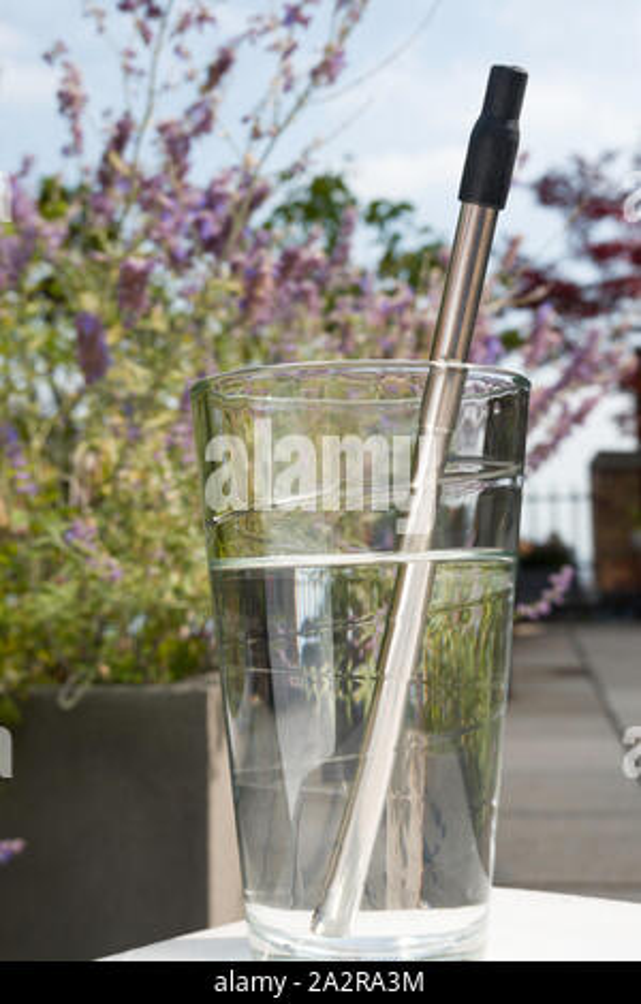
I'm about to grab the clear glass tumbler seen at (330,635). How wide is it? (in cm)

7.2 cm

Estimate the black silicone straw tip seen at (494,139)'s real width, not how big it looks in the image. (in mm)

11 mm

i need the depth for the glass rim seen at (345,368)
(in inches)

18.4 in

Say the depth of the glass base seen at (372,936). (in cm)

45.7 cm

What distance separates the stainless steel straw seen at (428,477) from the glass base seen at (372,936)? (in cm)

11.3 cm

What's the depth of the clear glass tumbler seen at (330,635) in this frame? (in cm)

45.9 cm

